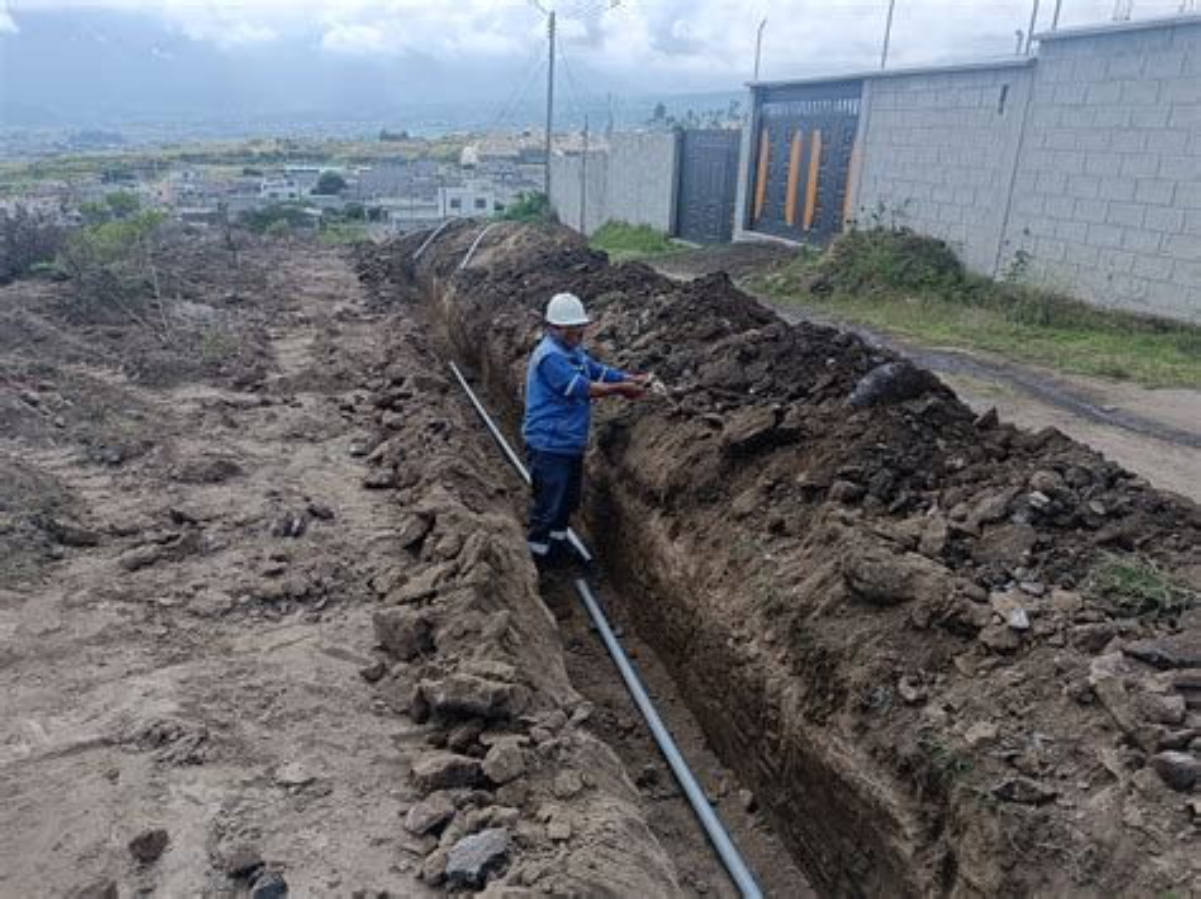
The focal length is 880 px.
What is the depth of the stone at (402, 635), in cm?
465.6
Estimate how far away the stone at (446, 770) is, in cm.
361.5
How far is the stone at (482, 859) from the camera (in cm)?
310.2
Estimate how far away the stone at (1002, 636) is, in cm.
390.5
